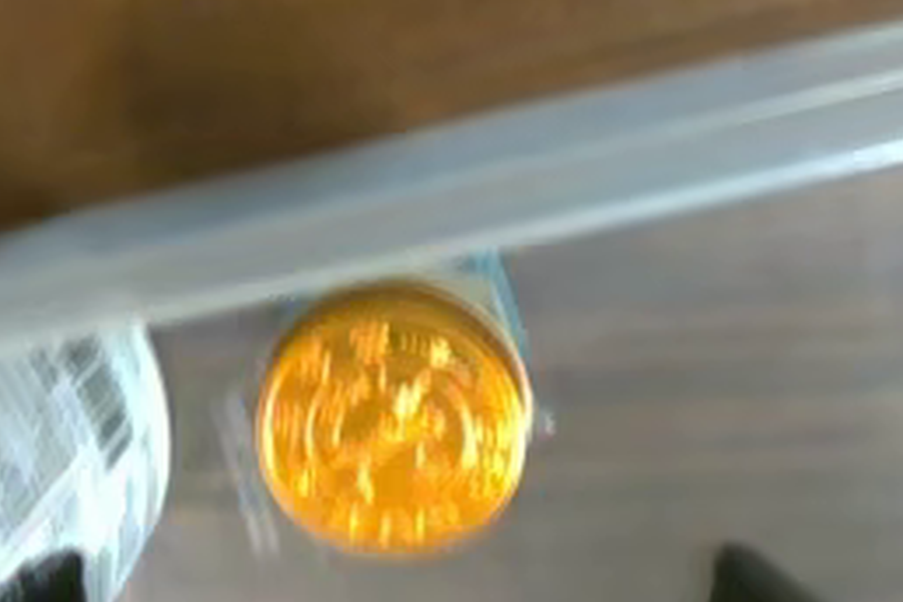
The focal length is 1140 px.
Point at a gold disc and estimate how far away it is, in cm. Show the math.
Position in the image: (393, 393)
Edges: (257, 418), (530, 418)
Apparent size = 530 - 257 = 273 px
Actual size ≈ 4.0 cm
Distance from the camera = focal length · actual size / apparent size = 1140 · 4.0 / 273 = 16.7 cm
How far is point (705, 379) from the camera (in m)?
0.219
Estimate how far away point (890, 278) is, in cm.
21.2
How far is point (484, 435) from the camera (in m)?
0.166
